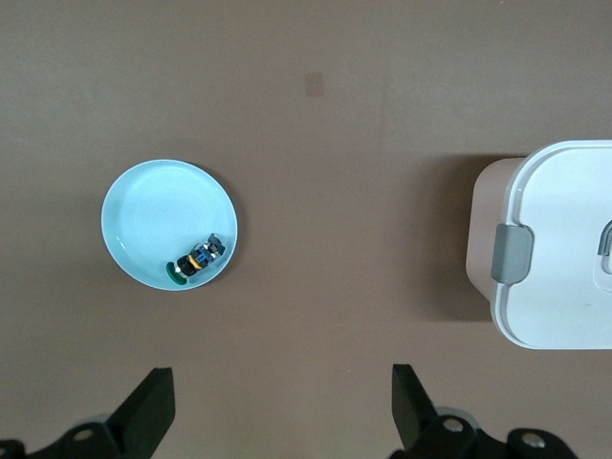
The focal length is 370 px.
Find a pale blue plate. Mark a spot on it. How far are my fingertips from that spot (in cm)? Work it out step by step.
Where the fingertips would meet: pixel (285, 373), depth ≈ 16.4 cm
Pale blue plate: pixel (164, 206), depth ≈ 51.9 cm
Ahead = object depth − fingertip depth = 51.9 − 16.4 = 35.5 cm
Right of the fingertips ≈ -19.2 cm
Down from the fingertips ≈ -10.1 cm
Total distance = √(ahead² + right² + down²) = √(35.5² + (-19.2)² + (-10.1)²) = 41.6 cm
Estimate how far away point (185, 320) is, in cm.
56.1
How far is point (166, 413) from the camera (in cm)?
14.3
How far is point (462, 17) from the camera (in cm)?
48.1
